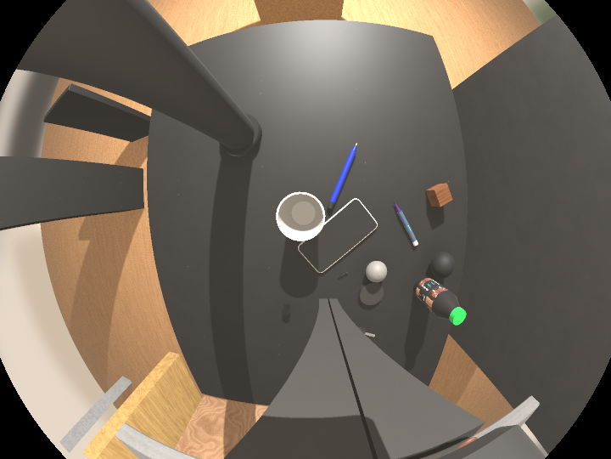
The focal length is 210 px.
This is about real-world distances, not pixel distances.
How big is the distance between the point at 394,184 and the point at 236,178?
0.32 meters

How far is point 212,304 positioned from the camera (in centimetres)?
43.3

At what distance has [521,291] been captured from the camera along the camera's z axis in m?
0.35

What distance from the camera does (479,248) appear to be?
1.908 feet

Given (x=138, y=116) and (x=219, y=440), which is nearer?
(x=219, y=440)

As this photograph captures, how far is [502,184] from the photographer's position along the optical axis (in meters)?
0.44

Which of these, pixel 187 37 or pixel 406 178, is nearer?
pixel 406 178

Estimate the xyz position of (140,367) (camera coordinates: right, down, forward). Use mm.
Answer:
(-1827, 1527, 1386)

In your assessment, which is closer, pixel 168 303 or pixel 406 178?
pixel 406 178

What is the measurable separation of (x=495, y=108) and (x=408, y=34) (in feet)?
1.25

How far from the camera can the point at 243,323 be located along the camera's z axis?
436 millimetres

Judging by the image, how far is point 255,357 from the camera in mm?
451

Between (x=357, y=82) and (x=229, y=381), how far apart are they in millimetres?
846

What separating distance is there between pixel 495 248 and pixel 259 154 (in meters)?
0.79

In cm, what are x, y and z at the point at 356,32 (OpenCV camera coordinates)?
(12.5, -47.8, 32.8)

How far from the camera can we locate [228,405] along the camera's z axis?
0.49 meters

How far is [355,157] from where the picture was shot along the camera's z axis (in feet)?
1.23
